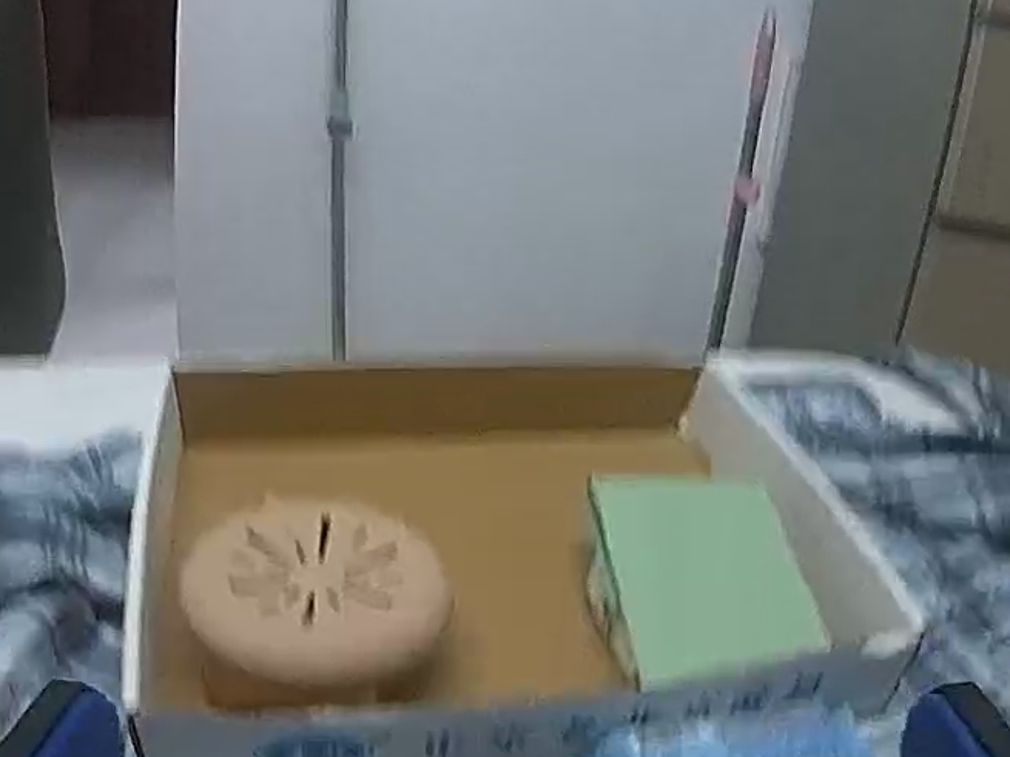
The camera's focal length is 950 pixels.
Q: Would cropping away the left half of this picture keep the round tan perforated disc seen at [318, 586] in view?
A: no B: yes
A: A
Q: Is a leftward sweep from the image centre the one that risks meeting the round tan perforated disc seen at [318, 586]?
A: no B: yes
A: B
